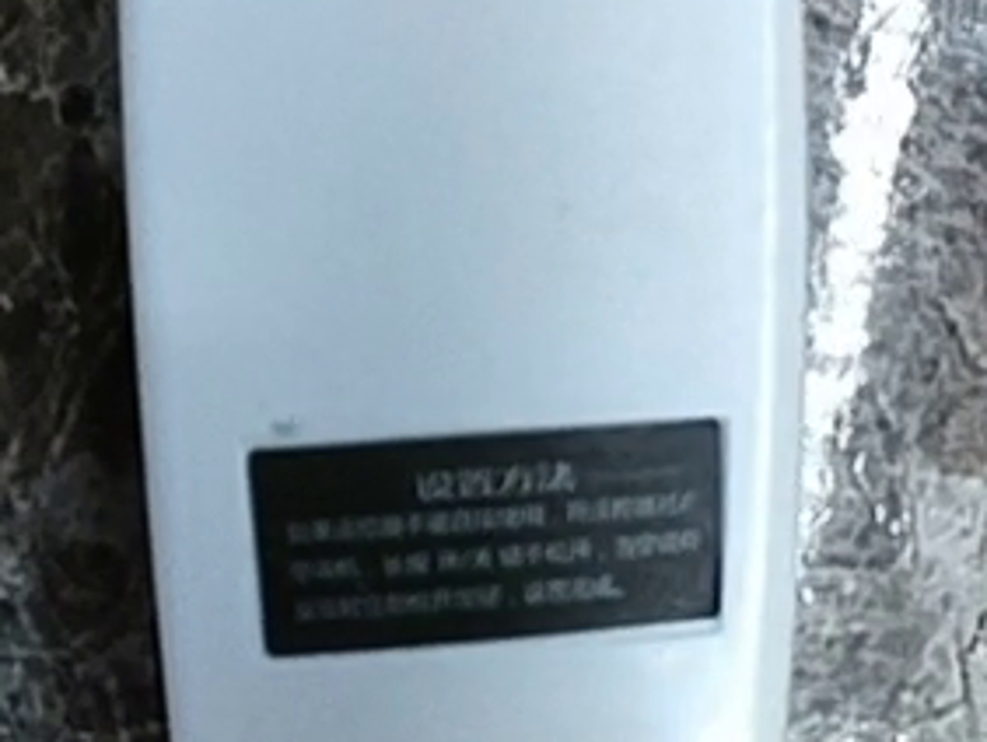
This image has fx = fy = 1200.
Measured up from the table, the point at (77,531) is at 0 mm.
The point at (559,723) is 18 mm above the table.
